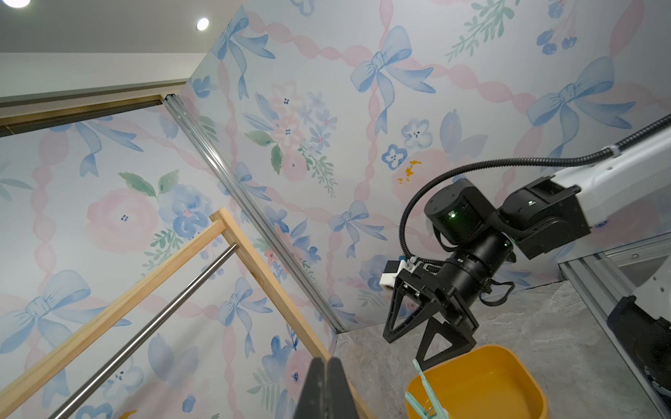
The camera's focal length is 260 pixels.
depth to pixel <166, 118>: 76.6 centimeters
est. distance pixel <628, 79> to pixel <538, 291>: 46.2 centimeters
pixel <538, 291>/pixel <390, 22> farther from lens: pixel <538, 291>
pixel <24, 7> z distance from camera: 138.6 centimeters
